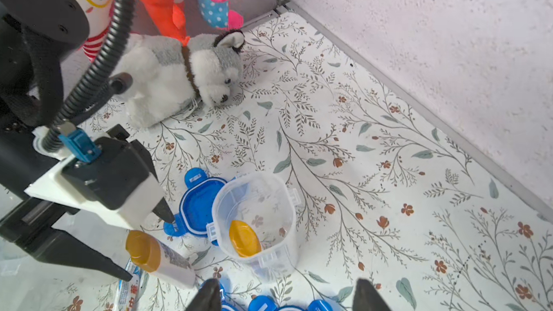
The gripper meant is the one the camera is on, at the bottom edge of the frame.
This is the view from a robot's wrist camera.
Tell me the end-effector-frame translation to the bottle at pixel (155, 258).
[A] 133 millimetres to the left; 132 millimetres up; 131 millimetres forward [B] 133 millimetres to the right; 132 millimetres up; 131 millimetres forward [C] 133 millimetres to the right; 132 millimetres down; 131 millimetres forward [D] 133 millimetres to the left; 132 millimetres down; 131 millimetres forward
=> [D]
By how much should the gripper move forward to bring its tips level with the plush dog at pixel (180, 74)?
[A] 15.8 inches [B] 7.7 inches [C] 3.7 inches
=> [A]
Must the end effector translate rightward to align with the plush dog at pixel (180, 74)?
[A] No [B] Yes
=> [A]
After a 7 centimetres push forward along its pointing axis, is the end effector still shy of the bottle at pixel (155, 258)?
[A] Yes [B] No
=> [A]
